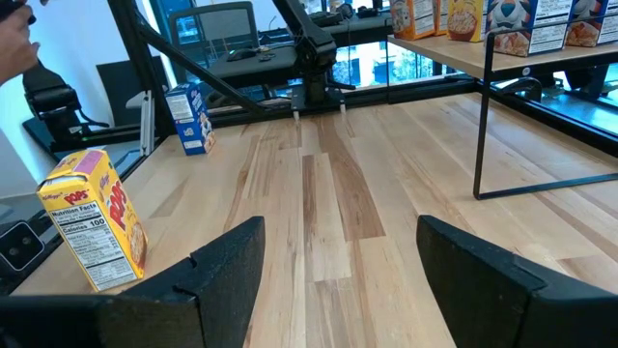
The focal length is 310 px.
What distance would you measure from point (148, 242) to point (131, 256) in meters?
0.070

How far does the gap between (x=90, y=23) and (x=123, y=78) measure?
568 mm

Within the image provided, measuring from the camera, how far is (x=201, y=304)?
0.061 metres

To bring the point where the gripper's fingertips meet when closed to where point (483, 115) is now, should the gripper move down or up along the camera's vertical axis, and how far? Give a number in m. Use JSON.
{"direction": "up", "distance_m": 0.079}

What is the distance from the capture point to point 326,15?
111.6 cm

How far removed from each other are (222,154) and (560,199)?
20.47 inches

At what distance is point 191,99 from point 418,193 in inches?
16.73

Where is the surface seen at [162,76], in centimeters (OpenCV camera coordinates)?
(-35.5, -22.6, 71.9)

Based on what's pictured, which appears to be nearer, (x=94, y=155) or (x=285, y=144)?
(x=94, y=155)

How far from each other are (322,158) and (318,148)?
0.143 ft

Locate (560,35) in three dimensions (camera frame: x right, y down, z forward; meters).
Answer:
(0.247, -0.141, 0.314)

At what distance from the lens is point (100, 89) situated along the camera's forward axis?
11.026 feet

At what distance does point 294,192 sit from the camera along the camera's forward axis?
43.6 centimetres

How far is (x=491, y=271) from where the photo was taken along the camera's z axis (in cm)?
6.7

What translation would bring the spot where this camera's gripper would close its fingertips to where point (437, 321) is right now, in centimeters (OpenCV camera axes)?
(8.3, 9.5, 13.1)

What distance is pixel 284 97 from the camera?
827mm

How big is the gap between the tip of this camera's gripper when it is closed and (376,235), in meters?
0.238

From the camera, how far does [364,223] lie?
35.8cm

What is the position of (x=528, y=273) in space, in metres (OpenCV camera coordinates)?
(0.044, 0.020, 0.065)

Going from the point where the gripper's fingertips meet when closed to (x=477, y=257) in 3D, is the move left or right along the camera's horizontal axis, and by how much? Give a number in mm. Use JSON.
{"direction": "right", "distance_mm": 27}

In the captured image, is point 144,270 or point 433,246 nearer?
point 433,246

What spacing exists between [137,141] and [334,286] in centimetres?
65.6

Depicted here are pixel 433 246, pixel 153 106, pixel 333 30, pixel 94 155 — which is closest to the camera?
pixel 433 246

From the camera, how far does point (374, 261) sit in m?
0.305

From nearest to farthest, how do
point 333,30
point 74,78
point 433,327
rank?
1. point 433,327
2. point 333,30
3. point 74,78

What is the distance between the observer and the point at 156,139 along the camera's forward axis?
0.712 meters
